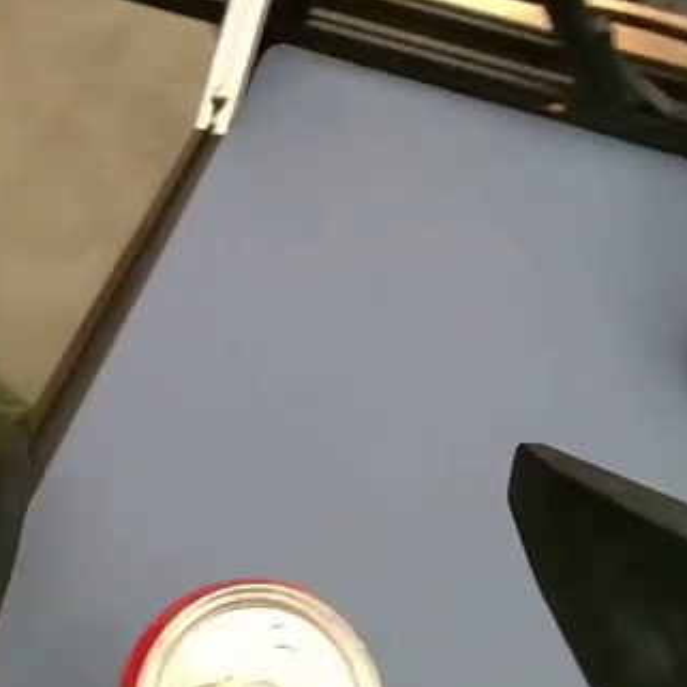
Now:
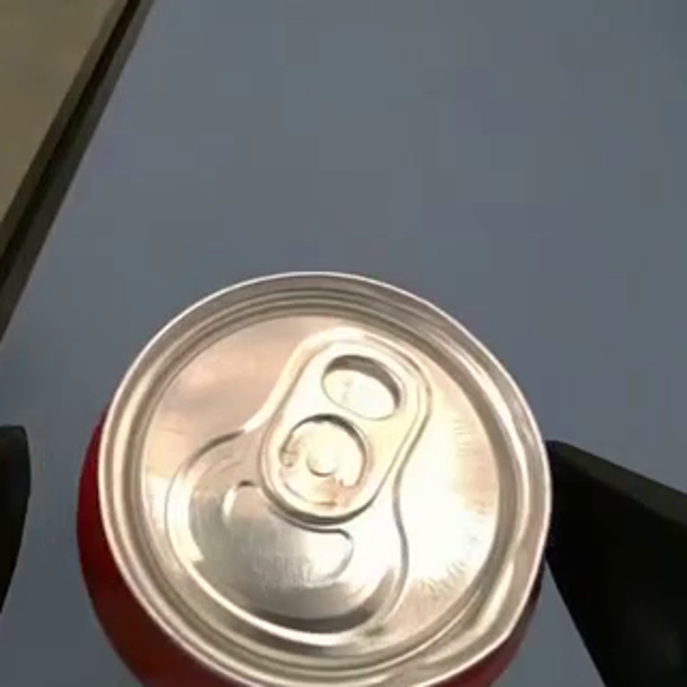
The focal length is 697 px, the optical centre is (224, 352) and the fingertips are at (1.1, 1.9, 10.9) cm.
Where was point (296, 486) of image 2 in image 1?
out of view
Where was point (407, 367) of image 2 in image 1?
[321, 659]
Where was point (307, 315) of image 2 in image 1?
[267, 610]
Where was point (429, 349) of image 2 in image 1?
[336, 650]
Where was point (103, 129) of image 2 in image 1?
[145, 298]
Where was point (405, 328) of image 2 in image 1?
[327, 631]
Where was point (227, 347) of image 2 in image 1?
[217, 633]
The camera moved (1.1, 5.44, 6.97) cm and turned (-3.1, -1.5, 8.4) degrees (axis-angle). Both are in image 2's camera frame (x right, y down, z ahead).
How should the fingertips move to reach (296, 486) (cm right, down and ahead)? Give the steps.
Same point in image 1: out of view, so can't triangulate
Depth ≈ 8.4 cm
Right of the camera = (x - centre x) · depth / focal length = (296 - 224) · 8.4 / 697 = 0.9 cm
Down from the camera = (y - centre y) · depth / focal length = (486 - 352) · 8.4 / 697 = 1.6 cm
From the fingertips = (right, down, depth) - fingertips = (0.9, 1.6, 8.4) - (1.1, 1.9, 10.9) = (-0.2, -0.3, -2.5) cm
Would closing now pinch that exact spot? maybe
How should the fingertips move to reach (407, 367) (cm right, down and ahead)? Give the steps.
Same point in image 1: (321, 659)
Lens distortion: small
With the camera's turn undone = (321, 659) rotated by (3.1, 1.5, -8.4) degrees = (378, 598)
Shift in y = 598 - 367 = 231 px
Pixels from centre = 598 - 352 = 246 px
Depth = (focal length · move down - pixels from centre · move ahead) / shift = (697 · 5.44 - 246 · 6.97) / 231 = (3791.68 - 1714.62) / 231 = 2077.06 / 231 = 9.0 cm
Right of the camera = (x - centre x) · depth / focal length = (407 - 224) · 9.0 / 697 = 2.4 cm
Down from the camera = (y - centre y) · depth / focal length = (367 - 352) · 9.0 / 697 = 0.2 cm
From the fingertips = (right, down, depth) - fingertips = (2.4, 0.2, 9.0) - (1.1, 1.9, 10.9) = (1.3, -1.7, -1.9) cm
Would closing now pinch that exact spot? no
